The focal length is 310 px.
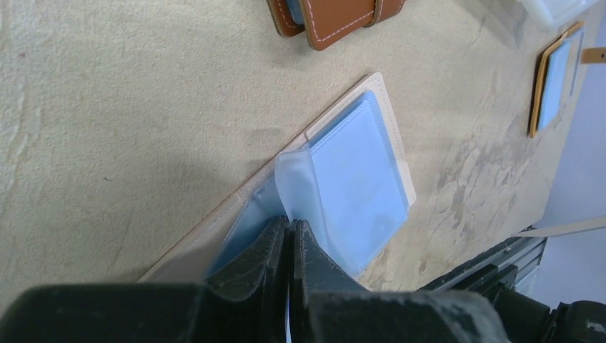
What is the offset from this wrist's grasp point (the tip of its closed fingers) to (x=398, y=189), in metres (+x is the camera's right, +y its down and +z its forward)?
(0.068, -0.014, 0.056)

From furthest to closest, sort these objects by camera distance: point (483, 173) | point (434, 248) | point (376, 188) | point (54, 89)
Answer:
point (483, 173) > point (434, 248) > point (376, 188) > point (54, 89)

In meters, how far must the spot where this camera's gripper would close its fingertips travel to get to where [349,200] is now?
0.04

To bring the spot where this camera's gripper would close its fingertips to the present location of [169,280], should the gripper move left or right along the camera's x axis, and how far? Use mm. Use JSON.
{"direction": "left", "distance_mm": 48}

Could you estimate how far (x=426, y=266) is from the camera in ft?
0.93

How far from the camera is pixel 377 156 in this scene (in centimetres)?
18.3

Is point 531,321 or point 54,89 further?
point 531,321

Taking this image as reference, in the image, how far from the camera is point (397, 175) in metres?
0.20

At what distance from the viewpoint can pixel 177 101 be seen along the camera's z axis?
10.9 cm

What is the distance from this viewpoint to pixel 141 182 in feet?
0.35

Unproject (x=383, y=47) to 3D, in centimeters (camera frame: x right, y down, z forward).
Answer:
(4.3, -7.2, 17.3)

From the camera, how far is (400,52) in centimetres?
18.3

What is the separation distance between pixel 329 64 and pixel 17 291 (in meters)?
0.14

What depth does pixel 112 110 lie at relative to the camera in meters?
0.10

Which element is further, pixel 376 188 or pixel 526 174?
pixel 526 174

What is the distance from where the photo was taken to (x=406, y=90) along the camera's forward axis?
0.20 meters

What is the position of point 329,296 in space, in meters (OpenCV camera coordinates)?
(0.002, 0.013, 0.033)

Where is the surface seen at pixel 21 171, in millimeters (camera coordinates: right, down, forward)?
(-82, -1, 87)

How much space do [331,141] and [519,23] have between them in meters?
0.26

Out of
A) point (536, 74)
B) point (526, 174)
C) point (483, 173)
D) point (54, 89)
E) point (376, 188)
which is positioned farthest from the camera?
point (526, 174)

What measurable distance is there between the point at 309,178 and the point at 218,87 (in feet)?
0.19

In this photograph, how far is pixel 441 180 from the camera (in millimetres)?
260

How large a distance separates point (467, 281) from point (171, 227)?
14.69 inches

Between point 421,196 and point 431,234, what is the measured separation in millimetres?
51

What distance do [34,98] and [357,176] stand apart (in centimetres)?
14.0

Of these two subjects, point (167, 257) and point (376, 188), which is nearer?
point (167, 257)

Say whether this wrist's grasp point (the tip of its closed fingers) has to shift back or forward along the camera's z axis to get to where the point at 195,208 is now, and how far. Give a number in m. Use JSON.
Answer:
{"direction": "back", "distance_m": 0.025}
